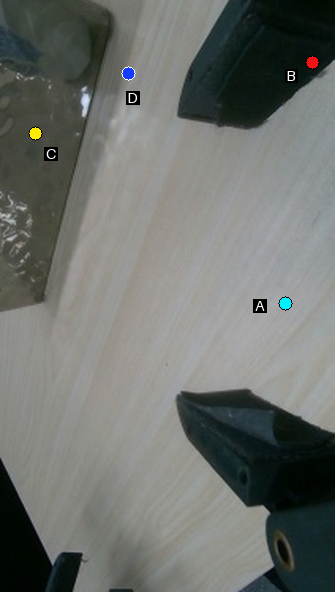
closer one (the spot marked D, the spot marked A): The spot marked A.
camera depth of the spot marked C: 23 centimetres.
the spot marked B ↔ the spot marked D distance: 18 centimetres.
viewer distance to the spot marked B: 7 centimetres.
